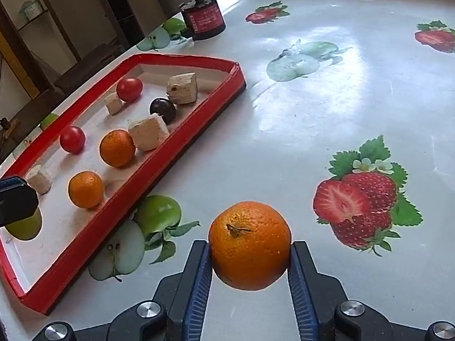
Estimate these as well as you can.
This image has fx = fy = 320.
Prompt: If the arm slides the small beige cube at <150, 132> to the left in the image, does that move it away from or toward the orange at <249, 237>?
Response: away from

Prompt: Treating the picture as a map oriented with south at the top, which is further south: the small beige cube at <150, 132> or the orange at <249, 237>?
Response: the small beige cube

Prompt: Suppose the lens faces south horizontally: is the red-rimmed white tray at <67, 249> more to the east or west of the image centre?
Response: east

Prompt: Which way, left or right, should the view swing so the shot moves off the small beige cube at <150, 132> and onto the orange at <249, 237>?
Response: right

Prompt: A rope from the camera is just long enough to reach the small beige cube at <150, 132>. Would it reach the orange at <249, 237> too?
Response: yes

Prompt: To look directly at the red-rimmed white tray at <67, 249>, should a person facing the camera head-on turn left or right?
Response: right

